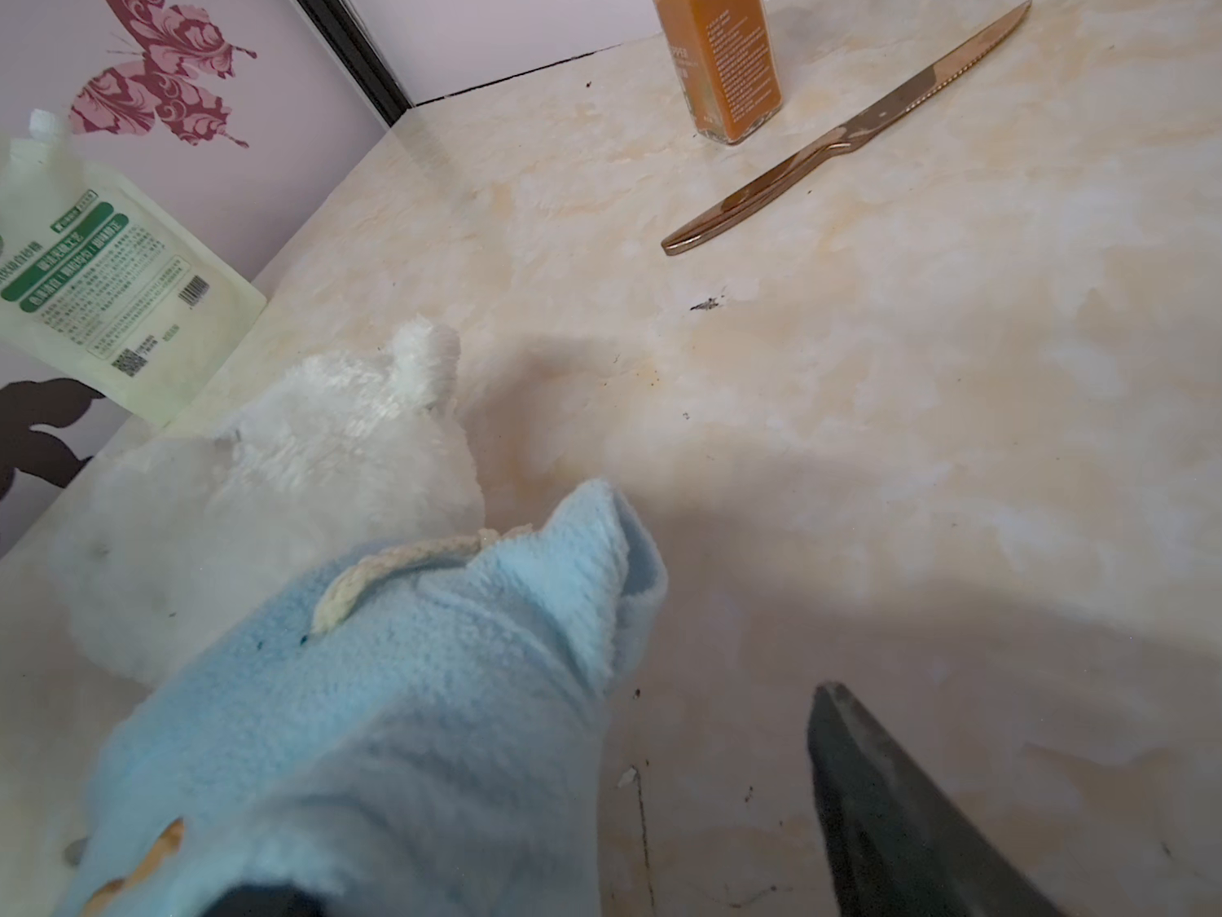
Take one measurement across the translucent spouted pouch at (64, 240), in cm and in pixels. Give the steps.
Physical size ≈ 13.7 cm
Opposite edges: (7, 341), (107, 167)
Size in pixels = √((107 - 7)² + (341 - 167)²) = 201 px
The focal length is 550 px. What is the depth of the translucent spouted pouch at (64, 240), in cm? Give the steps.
Distance = focal length × physical size / size in pixels = 550 × 13.7 / 201 = 37.5 cm
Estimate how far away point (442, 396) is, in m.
0.197
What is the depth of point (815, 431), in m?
0.198
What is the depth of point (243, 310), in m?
0.490
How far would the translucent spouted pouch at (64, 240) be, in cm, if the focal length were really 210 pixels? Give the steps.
Distance = focal length × physical size / size in pixels = 210 × 13.7 / 201 = 14.3 cm
